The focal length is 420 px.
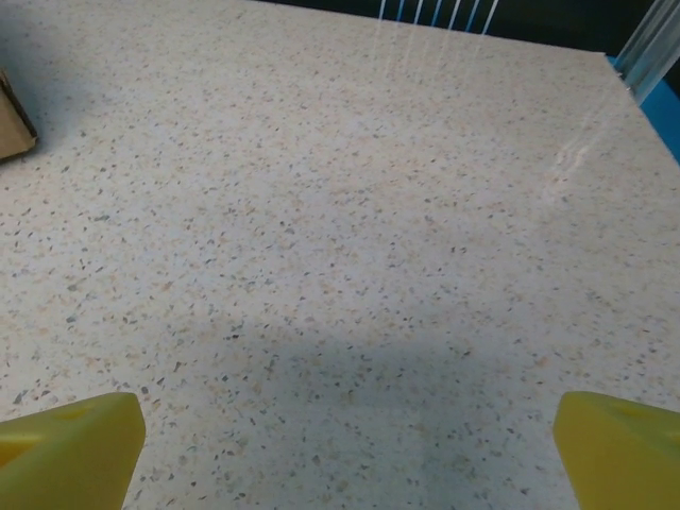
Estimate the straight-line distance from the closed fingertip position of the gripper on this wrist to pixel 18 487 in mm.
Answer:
59

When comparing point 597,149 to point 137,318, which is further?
point 597,149

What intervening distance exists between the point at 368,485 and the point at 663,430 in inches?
4.71

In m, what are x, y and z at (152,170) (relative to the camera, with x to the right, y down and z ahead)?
(-0.114, -0.053, 0.249)

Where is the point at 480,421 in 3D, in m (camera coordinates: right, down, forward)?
(0.062, 0.072, 0.184)

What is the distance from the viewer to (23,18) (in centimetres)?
32.6

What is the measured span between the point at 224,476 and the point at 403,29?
40.2 centimetres

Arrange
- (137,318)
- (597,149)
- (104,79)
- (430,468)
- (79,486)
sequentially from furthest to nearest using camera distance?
(597,149) > (104,79) > (137,318) > (430,468) > (79,486)

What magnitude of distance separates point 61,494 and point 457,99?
34.7 centimetres

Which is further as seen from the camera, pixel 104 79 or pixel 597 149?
pixel 597 149

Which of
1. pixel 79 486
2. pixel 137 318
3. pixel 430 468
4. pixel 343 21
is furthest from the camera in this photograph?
pixel 343 21

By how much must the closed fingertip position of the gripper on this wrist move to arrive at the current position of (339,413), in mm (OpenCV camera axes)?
(-2, 32, 86)

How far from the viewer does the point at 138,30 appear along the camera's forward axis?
33.8cm

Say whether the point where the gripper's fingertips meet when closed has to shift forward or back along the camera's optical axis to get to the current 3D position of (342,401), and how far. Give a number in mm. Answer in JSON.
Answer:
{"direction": "forward", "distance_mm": 89}

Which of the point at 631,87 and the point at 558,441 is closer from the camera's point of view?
the point at 558,441

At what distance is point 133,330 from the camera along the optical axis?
18.9cm

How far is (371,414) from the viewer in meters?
0.180

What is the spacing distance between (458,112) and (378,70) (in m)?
0.077

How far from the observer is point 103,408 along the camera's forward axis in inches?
3.22

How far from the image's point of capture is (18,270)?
0.199 m

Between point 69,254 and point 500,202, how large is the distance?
0.826ft

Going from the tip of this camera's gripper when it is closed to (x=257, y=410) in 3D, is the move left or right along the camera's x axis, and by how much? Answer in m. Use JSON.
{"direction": "left", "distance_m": 0.037}

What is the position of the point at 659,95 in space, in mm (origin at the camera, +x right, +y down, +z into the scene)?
(319, -165, 414)

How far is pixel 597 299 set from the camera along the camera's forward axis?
0.234 metres

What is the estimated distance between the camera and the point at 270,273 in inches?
8.54

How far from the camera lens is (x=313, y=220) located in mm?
242

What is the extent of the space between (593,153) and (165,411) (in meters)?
0.336
